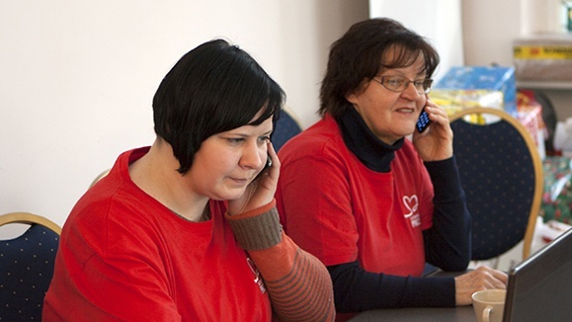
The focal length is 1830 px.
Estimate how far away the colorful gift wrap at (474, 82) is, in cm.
494.9
